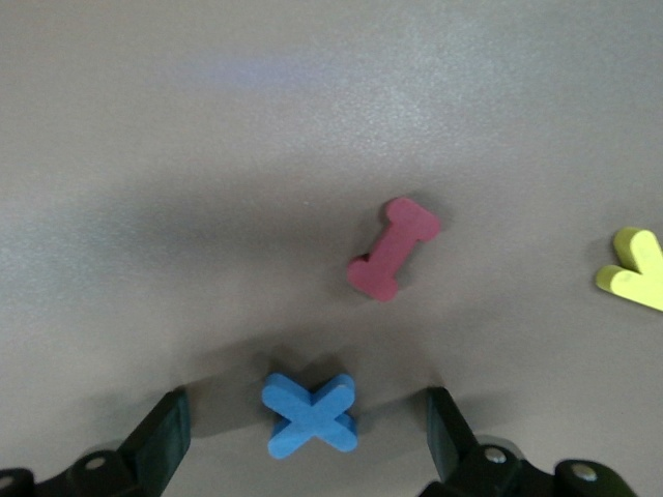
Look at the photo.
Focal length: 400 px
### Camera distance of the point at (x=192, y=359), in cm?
14.1 centimeters

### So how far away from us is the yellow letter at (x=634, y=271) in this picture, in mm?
126 millimeters

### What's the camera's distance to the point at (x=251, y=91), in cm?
12.3 centimeters

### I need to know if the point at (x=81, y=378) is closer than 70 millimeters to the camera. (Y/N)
N

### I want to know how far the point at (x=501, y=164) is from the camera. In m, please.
0.126 meters

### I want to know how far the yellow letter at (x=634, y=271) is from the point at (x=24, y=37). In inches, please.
8.0 inches

